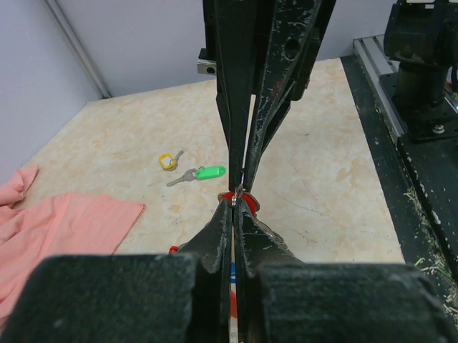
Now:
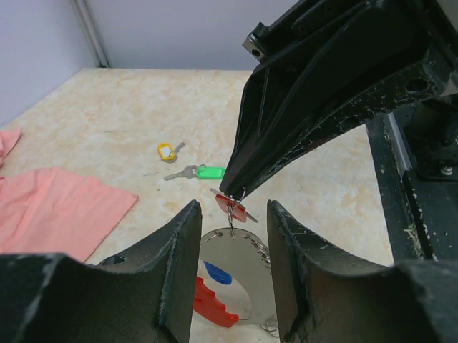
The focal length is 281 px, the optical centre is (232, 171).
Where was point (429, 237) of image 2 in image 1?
[426, 195]
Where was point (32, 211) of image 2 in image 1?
[52, 233]
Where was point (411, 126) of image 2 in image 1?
[398, 94]
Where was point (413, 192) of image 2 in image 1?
[408, 156]
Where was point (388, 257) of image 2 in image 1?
[388, 222]
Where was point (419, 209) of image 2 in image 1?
[415, 171]
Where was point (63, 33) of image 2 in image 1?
[65, 74]
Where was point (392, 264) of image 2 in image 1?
[392, 226]
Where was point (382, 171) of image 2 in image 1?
[376, 142]
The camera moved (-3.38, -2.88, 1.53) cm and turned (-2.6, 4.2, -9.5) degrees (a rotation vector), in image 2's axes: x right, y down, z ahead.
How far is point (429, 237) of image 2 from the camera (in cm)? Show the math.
In image 1: (426, 195)
Lens distortion: small
Corrected for the turn = (426, 195) rotated by (2.6, -4.2, 9.5) degrees = (391, 210)
Disparity in x = 391 - 429 = -38 px
Pixels from centre = 391 - 232 = 159 px
Depth = (focal length · move right - pixels from centre · move ahead) / disparity = (281 · (-3.38) - 159 · 1.53) / (-38) = (-949.78 - 243.27) / (-38) = -1193.05 / (-38) = 31.4 cm
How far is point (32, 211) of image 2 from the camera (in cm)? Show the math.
In image 1: (52, 233)
Lens distortion: small
Corrected for the turn = (52, 233) rotated by (2.6, -4.2, 9.5) degrees = (16, 189)
Disparity in y = 189 - 211 = -22 px
Pixels from centre = 189 - 171 = 18 px
Depth = (focal length · move down - pixels from centre · move ahead) / disparity = (281 · (-2.88) - 18 · 1.53) / (-22) = (-809.28 - 27.54) / (-22) = -836.82 / (-22) = 38.0 cm
